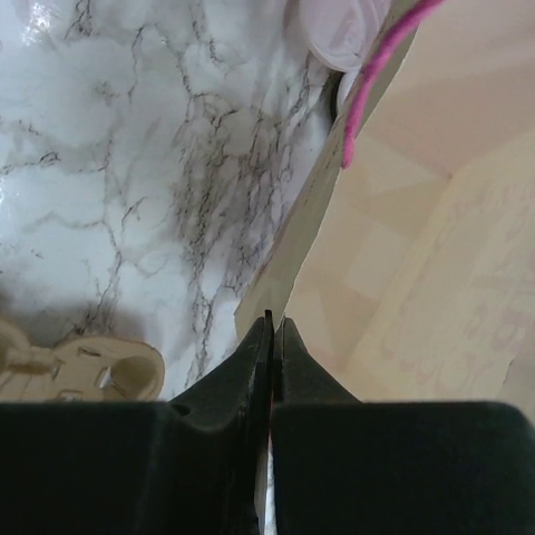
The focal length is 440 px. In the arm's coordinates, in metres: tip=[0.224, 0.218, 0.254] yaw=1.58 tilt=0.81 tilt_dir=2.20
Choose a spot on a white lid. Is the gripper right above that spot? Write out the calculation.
White lid: pixel (342, 28)
Spot straight below the gripper: (65, 192)
Error right in the image ≈ 0.274 m
Error up in the image ≈ 0.115 m
Image right, in the arm's axes = (cos(yaw), sin(yaw)) = (cos(1.58), sin(1.58)) = (-0.009, 1.000)
Image up, in the arm's axes = (-sin(yaw), cos(yaw)) = (-1.000, -0.009)
Move = error right × image right + error up × image up = 0.274 × (-0.009, 1.000) + 0.115 × (-1.000, -0.009) = (-0.117, 0.273) m
New position = tip + move = (0.224, 0.218) + (-0.117, 0.273) = (0.107, 0.491) m
Distance to move = √((-0.117)² + 0.273²) = 0.297 m
Lined up (within 0.02 m)? 0.297 ≥ 0.02, so no
